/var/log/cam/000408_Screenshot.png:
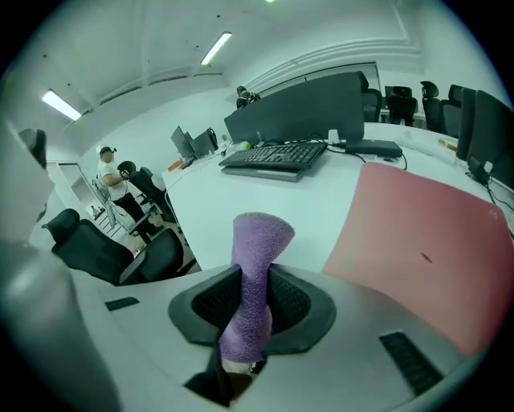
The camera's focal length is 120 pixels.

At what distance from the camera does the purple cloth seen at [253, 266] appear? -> 3.5 inches.
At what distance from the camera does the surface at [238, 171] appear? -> 16.6 inches.
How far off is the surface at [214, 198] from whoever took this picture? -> 14.0 inches.
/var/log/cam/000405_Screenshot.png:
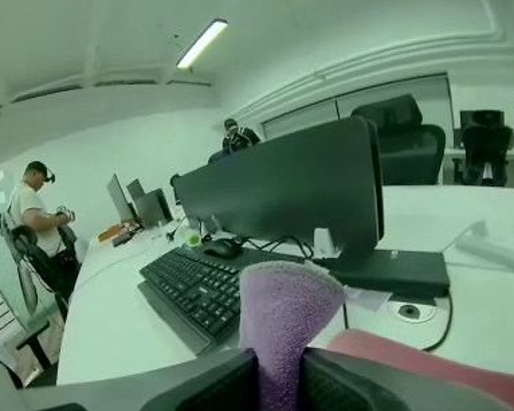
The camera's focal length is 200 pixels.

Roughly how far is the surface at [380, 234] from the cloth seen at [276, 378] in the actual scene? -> 13.7 inches.
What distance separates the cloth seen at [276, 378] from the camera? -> 2.8 inches.
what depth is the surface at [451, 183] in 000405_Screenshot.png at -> 78.7 inches.
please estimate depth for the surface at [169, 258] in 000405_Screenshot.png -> 20.6 inches.
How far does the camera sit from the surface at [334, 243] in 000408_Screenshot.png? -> 5.5 inches.
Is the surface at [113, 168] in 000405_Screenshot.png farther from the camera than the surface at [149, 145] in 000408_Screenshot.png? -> Yes.
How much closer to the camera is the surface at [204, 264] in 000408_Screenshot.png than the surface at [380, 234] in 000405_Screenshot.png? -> 6.2 inches.
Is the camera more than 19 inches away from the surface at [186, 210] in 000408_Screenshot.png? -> No.
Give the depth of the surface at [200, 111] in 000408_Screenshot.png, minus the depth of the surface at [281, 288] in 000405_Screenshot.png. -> 117.7 inches.
